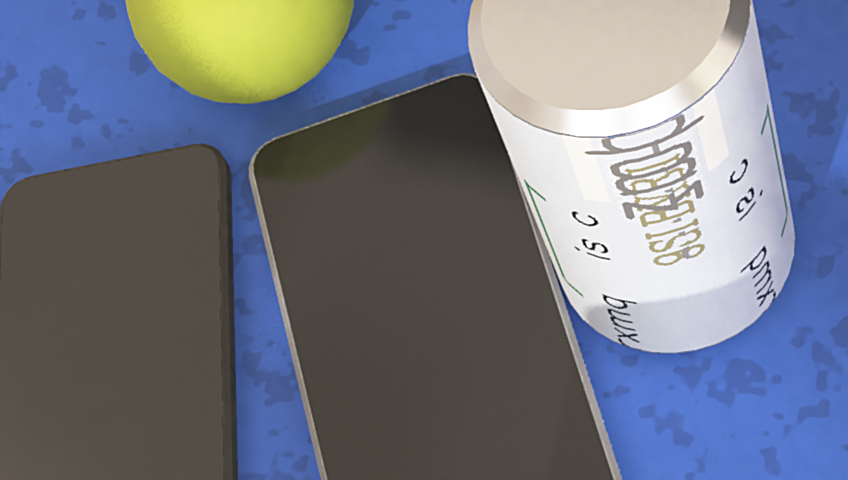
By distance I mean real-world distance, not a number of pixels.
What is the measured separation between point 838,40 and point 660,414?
4.97 inches

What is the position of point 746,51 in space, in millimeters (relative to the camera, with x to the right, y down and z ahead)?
(73, -43, 469)

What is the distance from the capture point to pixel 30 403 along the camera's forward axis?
0.595 metres

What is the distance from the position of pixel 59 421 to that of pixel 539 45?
200mm

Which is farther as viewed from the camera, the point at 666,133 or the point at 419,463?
the point at 419,463

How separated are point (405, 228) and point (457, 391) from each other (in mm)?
55

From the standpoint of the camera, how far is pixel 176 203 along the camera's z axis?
616mm

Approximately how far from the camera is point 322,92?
633mm

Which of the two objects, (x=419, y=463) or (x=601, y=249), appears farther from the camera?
(x=419, y=463)

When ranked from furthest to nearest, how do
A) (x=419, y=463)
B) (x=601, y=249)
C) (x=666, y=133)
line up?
(x=419, y=463), (x=601, y=249), (x=666, y=133)

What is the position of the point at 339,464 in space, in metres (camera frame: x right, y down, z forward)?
(-0.023, 0.061, 0.561)

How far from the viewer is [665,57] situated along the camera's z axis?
462mm

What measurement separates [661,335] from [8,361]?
0.634 ft

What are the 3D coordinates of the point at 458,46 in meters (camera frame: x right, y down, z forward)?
(0.011, -0.059, 0.629)

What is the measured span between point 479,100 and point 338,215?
0.054 meters

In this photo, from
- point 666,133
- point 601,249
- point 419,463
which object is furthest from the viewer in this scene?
point 419,463

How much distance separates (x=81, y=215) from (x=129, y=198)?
16 mm

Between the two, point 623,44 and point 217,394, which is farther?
point 217,394

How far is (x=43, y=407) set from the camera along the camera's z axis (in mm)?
593

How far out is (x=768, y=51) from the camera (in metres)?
0.601

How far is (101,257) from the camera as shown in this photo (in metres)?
0.614

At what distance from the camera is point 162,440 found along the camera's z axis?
0.578 m

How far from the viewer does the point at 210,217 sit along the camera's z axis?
2.004ft
